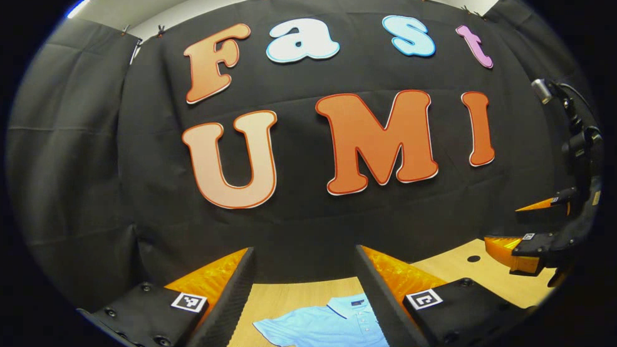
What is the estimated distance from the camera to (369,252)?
13.4 cm

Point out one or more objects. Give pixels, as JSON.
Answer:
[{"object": "light blue shirt", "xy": [336, 339]}, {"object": "black cloth wall", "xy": [90, 154]}]

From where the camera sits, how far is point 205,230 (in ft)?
2.043

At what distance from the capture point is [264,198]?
0.598 metres

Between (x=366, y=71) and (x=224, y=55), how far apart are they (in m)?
0.534

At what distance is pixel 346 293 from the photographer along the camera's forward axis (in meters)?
0.550

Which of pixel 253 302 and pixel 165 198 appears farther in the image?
pixel 165 198

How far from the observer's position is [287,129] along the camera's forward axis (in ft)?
1.907

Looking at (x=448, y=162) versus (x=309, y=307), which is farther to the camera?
(x=448, y=162)

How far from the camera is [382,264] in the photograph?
114mm

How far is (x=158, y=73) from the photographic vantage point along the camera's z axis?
0.598 metres

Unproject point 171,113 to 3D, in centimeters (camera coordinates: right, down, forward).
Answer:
(-53.3, -26.1, 61.5)

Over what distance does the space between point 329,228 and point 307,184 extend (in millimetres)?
178

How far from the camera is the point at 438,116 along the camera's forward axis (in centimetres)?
53.9

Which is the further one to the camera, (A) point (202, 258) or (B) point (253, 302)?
(A) point (202, 258)

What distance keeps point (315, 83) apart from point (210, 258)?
795 mm

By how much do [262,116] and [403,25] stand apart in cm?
72.5

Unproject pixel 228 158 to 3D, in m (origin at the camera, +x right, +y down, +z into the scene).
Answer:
(-0.252, -0.051, 0.598)
